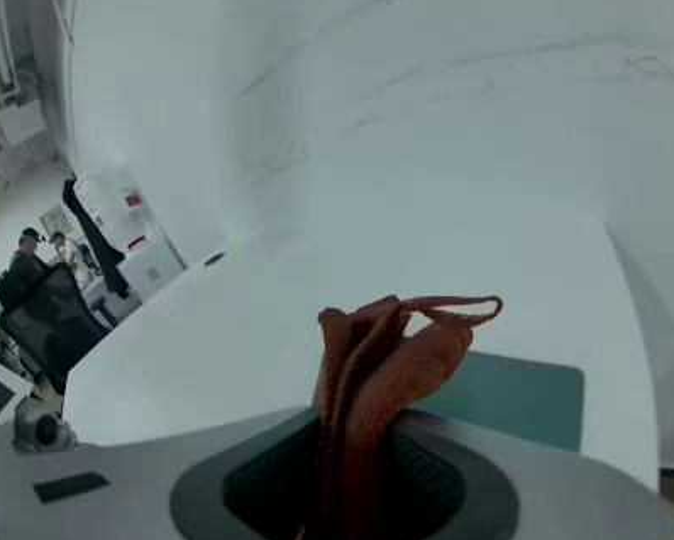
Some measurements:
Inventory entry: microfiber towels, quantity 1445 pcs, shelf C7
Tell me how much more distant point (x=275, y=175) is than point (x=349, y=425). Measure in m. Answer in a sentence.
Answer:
The difference in camera distance, point (x=275, y=175) minus point (x=349, y=425), is 0.43 m.
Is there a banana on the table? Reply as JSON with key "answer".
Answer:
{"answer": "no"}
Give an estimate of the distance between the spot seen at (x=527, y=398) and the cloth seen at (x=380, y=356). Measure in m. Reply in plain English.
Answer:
Straight-line distance, the spot seen at (x=527, y=398) to the cloth seen at (x=380, y=356): 0.10 m.
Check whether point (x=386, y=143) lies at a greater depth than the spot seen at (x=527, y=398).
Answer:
Yes.
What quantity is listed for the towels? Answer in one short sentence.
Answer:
The listed quantity is 1445 pcs.
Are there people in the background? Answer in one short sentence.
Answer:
Yes, there are people in the background at the left.
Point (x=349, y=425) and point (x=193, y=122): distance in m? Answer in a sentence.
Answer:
Point (x=349, y=425) and point (x=193, y=122) sit about 0.75 m from each other.
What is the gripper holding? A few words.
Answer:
A reddish-brown cloth
